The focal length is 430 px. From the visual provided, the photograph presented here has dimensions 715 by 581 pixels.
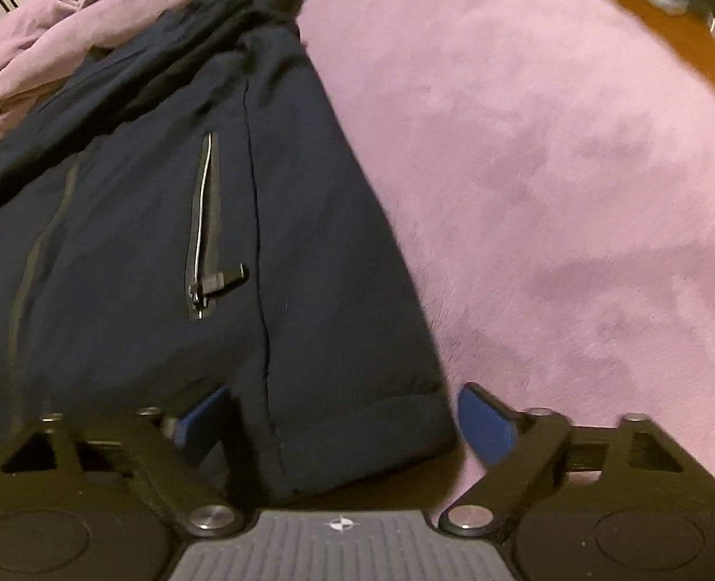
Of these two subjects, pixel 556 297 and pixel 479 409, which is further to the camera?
pixel 556 297

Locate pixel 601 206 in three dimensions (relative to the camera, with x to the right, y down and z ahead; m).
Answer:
(0.105, -0.035, 0.165)

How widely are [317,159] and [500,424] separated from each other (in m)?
0.15

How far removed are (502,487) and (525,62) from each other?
25.1 cm

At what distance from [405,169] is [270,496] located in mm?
157

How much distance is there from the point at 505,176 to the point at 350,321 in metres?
0.10

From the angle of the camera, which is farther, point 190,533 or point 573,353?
point 573,353

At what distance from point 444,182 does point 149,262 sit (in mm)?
154

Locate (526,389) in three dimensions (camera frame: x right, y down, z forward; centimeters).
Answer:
(5.9, 3.5, 14.1)

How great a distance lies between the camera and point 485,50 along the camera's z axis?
24.5 cm

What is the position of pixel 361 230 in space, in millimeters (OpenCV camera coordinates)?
(2, -24, 174)

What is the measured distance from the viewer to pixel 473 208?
18.4 cm

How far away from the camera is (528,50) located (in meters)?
0.23

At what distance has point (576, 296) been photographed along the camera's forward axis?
0.15 meters

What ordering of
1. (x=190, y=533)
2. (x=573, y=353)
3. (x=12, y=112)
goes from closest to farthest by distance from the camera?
1. (x=190, y=533)
2. (x=573, y=353)
3. (x=12, y=112)

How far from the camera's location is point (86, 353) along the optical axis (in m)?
0.19

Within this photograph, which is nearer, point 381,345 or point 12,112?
point 381,345

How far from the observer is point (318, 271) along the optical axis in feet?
0.55

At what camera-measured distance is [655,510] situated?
0.05 meters

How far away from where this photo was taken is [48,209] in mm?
321

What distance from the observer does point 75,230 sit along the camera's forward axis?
0.25 meters

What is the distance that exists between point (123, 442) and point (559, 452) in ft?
0.28

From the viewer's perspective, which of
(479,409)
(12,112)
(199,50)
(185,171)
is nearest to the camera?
(479,409)
